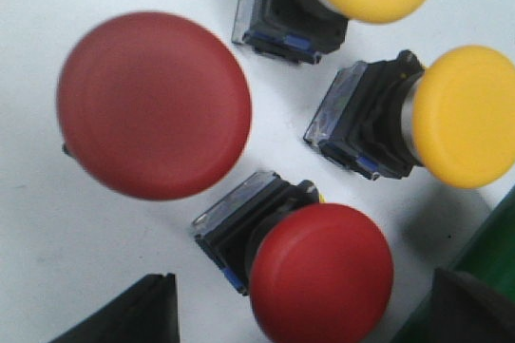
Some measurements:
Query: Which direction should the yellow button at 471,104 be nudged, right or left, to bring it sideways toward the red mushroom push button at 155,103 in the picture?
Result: left
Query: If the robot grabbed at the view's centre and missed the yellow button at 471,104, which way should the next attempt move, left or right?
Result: right
